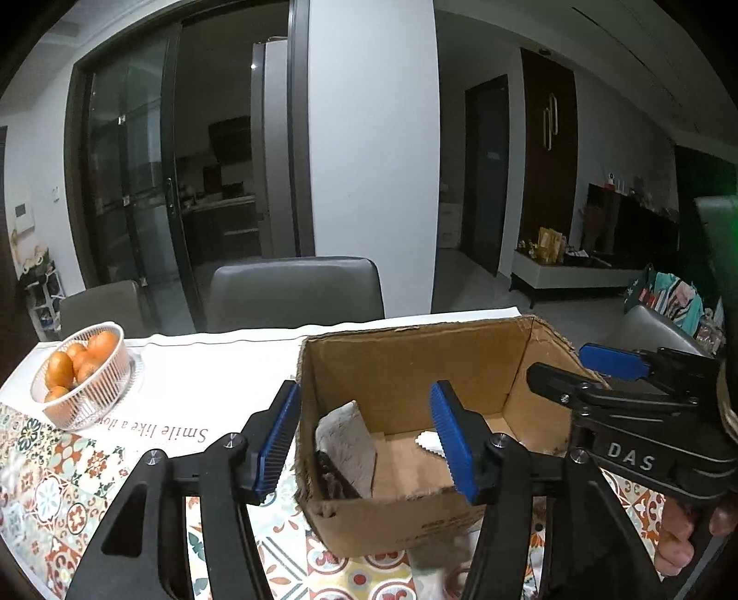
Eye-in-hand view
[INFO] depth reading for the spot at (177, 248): 123.8 cm
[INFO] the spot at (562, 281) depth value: 193.0 cm
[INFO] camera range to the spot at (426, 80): 92.9 cm
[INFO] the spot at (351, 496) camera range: 19.1 cm
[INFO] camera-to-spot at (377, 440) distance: 28.9 cm
